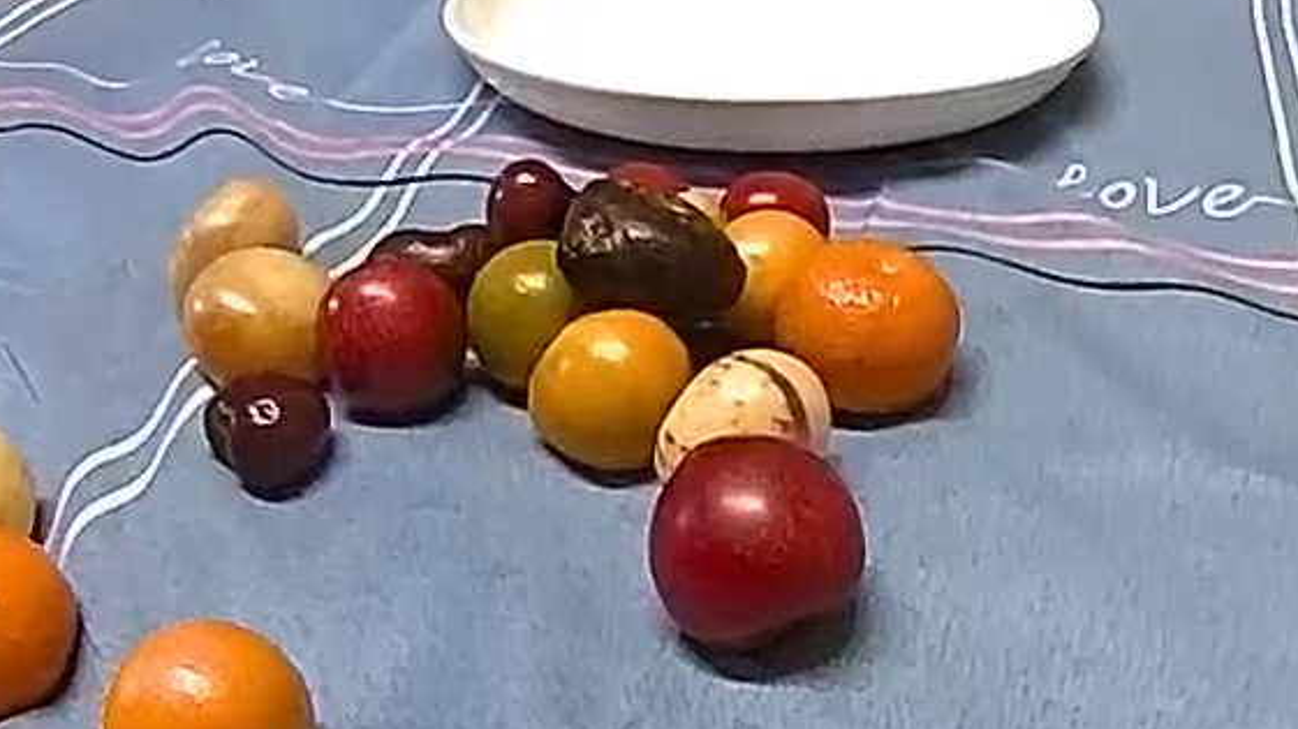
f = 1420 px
For reaching the white plate located at (739, 35), does the dark red fruit located at (753, 547) go up or down in the picture?
(A) up
(B) down
Answer:
(A) up
The white plate located at (739, 35) is fixed in place. Closer to the camera or farther from it: which way does the dark red fruit located at (753, 547) have to go to reach it?
(A) closer
(B) farther
Answer:
(B) farther
Is the dark red fruit located at (753, 547) thinner than 4 in in width?
(A) No
(B) Yes
Answer:
(B) Yes
